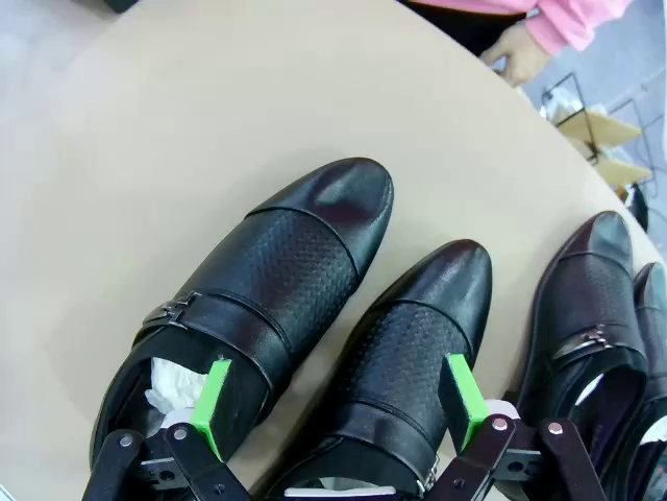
Do you think pixel 300,170 or pixel 393,433 is closer to the camera?
Answer:
pixel 393,433
Do you think pixel 51,419 or pixel 425,90 is closer to the camera?
Answer:
pixel 51,419
Tell me the distance from the viewpoint to pixel 189,75. (in m) Just the number.
Answer:
0.272
Report the depth value at pixel 219,199. (in m) Just the number.
Answer:
0.262
Range to pixel 47,434? (in m) Just the number.
Answer:
0.211
Measure the straight-line distance from pixel 219,199 to pixel 425,90. (in m) Just the number.
Answer:
0.199
If I drew a straight line from pixel 300,170 to pixel 189,75, how long would it be? (in m) Just the number.
Answer:
0.128
